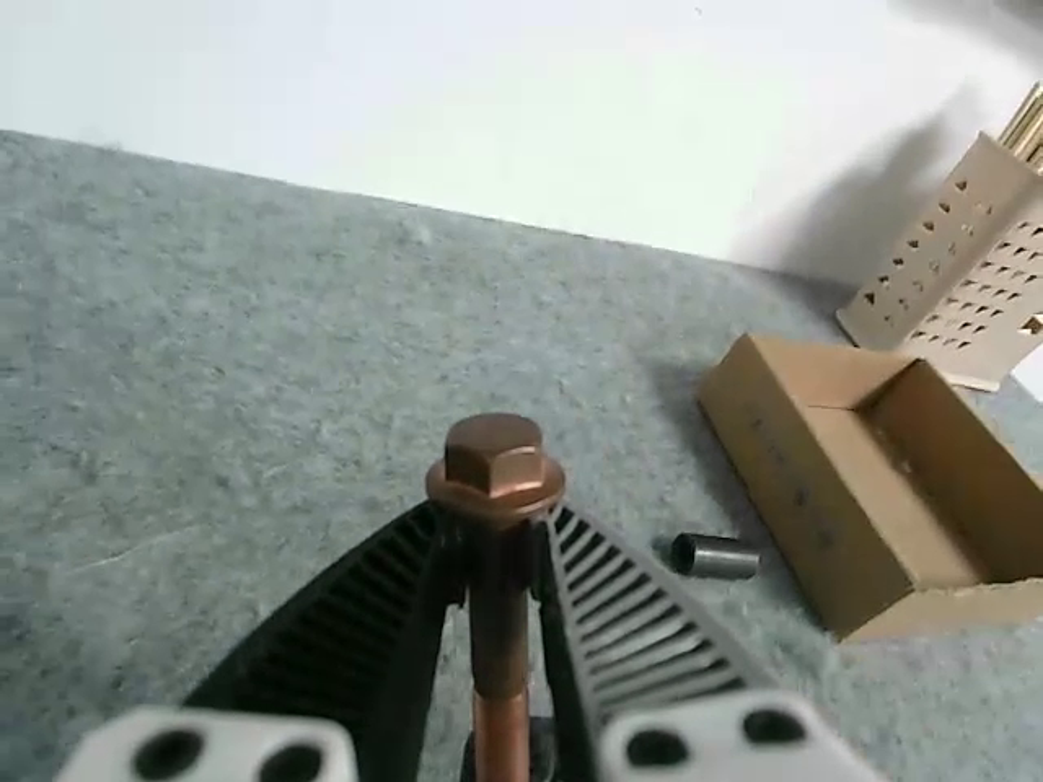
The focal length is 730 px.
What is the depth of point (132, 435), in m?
0.27
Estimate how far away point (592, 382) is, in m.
0.39
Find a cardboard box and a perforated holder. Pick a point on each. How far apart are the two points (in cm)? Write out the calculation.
Cardboard box: pixel (903, 517), depth: about 41.4 cm
Perforated holder: pixel (954, 300), depth: about 52.0 cm
Gap in the image plane: about 16.2 cm
Depth gap = 52.0 - 41.4 = 10.6 cm
Distance = sqrt(gap in the image plane^2 + depth gap^2) = sqrt(16.2^2 + 10.6^2) = 19.4 cm
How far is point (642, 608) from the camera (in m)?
0.10
